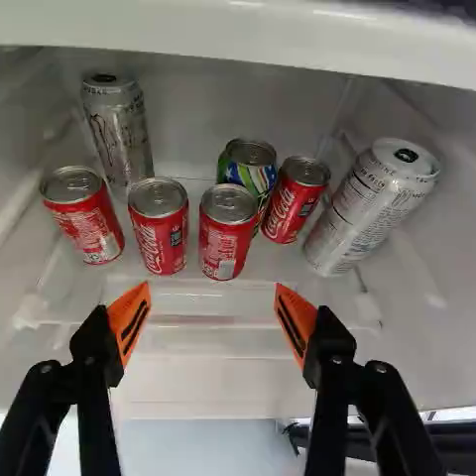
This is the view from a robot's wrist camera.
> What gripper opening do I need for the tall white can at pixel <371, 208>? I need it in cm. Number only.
6.3
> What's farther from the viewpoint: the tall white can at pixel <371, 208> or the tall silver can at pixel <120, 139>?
tall silver can
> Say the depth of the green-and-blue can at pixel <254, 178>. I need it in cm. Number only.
24.3
